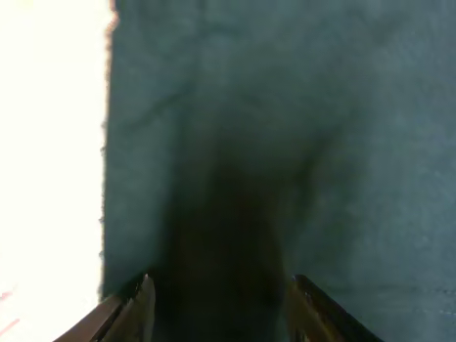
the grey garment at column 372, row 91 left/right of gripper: right
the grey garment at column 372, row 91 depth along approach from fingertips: 0.042 meters
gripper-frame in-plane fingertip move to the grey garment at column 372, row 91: right by 0.054 meters, then up by 0.052 meters
